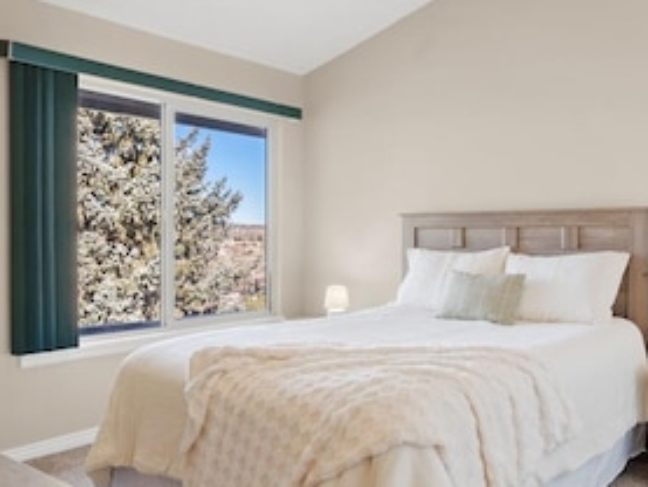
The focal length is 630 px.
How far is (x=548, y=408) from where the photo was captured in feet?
7.09

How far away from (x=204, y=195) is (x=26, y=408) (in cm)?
173

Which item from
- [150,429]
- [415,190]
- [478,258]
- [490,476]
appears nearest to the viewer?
[490,476]

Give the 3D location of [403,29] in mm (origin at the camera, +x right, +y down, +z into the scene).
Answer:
(588, -1526, 4435)

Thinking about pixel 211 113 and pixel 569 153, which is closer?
pixel 569 153

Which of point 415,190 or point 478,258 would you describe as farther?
point 415,190

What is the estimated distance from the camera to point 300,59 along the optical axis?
483 centimetres

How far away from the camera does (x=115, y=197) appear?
4.07 metres

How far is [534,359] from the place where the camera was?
228cm

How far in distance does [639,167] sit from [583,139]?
0.37 meters

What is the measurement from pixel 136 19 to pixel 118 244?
1368 millimetres

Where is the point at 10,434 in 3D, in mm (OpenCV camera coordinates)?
(-1632, 1008, 3539)

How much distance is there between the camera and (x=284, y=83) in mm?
4952

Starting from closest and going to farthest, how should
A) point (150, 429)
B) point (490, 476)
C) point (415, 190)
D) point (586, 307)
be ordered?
point (490, 476) < point (150, 429) < point (586, 307) < point (415, 190)

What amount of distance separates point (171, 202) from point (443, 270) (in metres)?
1.84

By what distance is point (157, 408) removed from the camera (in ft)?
7.89

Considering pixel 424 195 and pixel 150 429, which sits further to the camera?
pixel 424 195

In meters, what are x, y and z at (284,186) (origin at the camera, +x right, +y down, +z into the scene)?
(-0.28, -0.45, 5.00)

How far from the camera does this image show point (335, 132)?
192 inches

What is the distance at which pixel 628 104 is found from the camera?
3.34 meters

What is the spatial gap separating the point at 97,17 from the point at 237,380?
2630 mm

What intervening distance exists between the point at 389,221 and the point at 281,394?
2687 mm

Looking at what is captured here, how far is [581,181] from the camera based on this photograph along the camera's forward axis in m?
3.53
